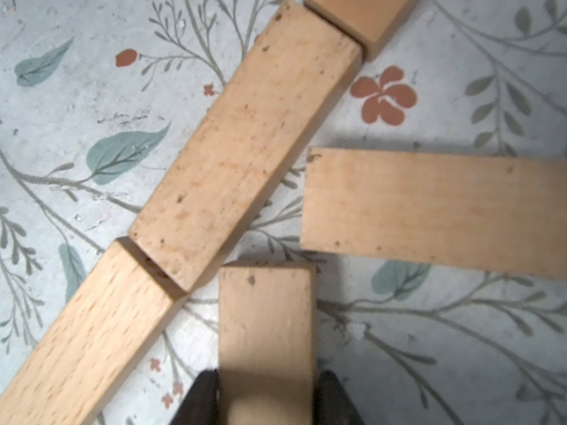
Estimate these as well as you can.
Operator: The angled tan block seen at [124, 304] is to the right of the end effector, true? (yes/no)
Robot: no
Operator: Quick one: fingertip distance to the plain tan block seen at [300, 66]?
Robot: 8.2 centimetres
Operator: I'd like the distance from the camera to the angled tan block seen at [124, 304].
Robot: 9.7 centimetres
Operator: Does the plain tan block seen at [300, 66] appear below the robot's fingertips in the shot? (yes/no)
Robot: no
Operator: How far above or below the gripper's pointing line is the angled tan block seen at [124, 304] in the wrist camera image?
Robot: 1.9 centimetres up
